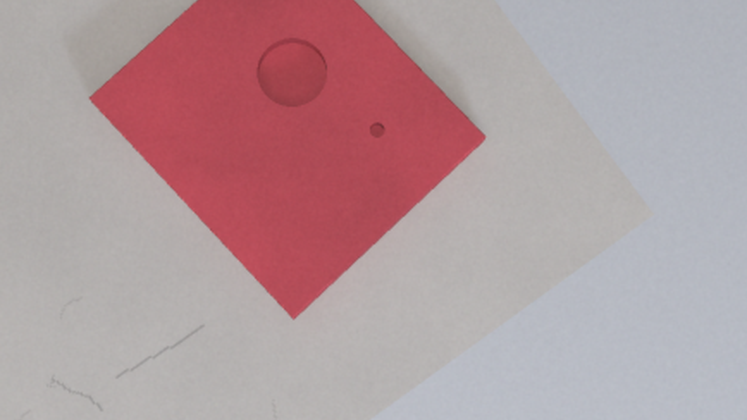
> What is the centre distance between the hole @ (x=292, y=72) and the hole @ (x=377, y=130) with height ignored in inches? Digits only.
1.3
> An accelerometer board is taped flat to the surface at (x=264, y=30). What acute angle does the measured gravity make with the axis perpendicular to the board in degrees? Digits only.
0
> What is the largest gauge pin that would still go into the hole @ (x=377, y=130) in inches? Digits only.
0.2
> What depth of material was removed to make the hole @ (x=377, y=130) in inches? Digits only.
0.2
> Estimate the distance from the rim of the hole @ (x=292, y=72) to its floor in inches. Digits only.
0.3
